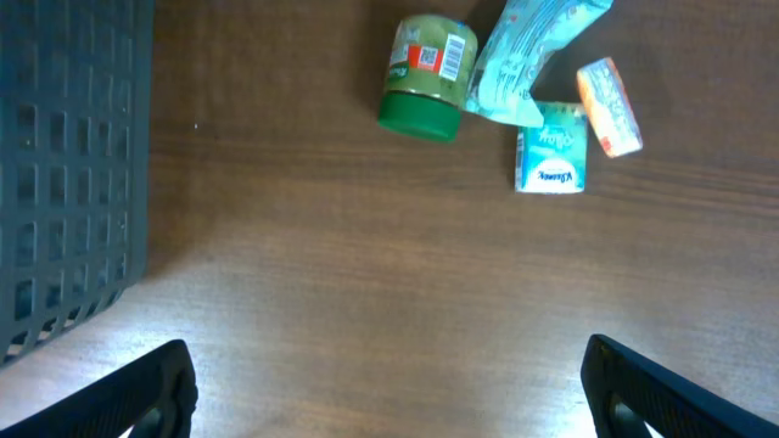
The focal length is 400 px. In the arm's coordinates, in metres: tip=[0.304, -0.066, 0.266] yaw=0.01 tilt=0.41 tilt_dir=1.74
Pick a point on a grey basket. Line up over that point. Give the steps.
Grey basket: pixel (74, 41)
Where the gripper would land: (410, 241)
Offset right in the picture: about -0.231 m
Offset up in the picture: about 0.144 m
Picture right, in the arm's axes = (cos(yaw), sin(yaw)) = (cos(0.01), sin(0.01)) = (1.000, 0.010)
Picture up, in the arm's axes = (-sin(yaw), cos(yaw)) = (-0.010, 1.000)
Move = offset right * picture right + offset up * picture up = -0.231 * (1.000, 0.010) + 0.144 * (-0.010, 1.000) = (-0.232, 0.142) m
Goal = tip + move = (0.304, -0.066) + (-0.232, 0.142) = (0.072, 0.076) m
Length of the move = sqrt((-0.232)^2 + 0.142^2) = 0.272 m
Lined up to begin with (within 0.02 m)? 0.272 >= 0.02, so no
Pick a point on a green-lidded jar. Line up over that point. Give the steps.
Green-lidded jar: pixel (433, 49)
Where the gripper would land: (410, 241)
Offset right in the picture: about 0.016 m
Offset up in the picture: about 0.152 m
Picture right, in the arm's axes = (cos(yaw), sin(yaw)) = (cos(0.01), sin(0.01)) = (1.000, 0.010)
Picture up, in the arm's axes = (-sin(yaw), cos(yaw)) = (-0.010, 1.000)
Move = offset right * picture right + offset up * picture up = 0.016 * (1.000, 0.010) + 0.152 * (-0.010, 1.000) = (0.014, 0.152) m
Goal = tip + move = (0.304, -0.066) + (0.014, 0.152) = (0.318, 0.086) m
Length of the move = sqrt(0.014^2 + 0.152^2) = 0.153 m
Lined up to begin with (within 0.02 m)? 0.153 >= 0.02, so no
